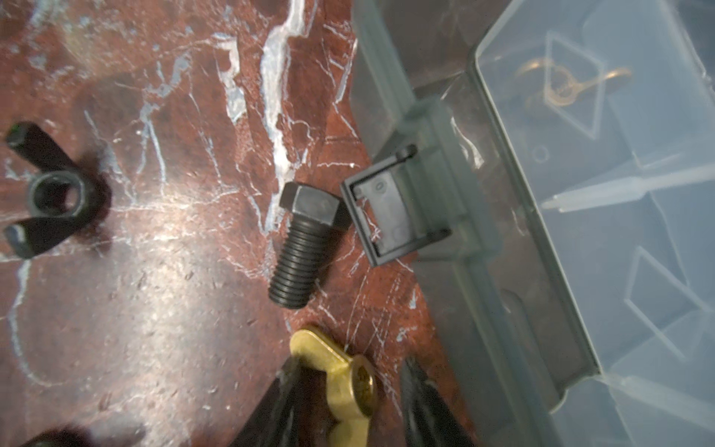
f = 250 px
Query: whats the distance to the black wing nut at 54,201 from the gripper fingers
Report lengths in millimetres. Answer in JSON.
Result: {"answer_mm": 123}
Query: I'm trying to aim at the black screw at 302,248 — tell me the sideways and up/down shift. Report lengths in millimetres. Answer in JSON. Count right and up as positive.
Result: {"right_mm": -15, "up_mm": 42}
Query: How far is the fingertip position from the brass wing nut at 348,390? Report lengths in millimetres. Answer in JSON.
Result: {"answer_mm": 8}
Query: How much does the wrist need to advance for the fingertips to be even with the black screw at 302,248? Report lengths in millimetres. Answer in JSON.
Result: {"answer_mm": 13}
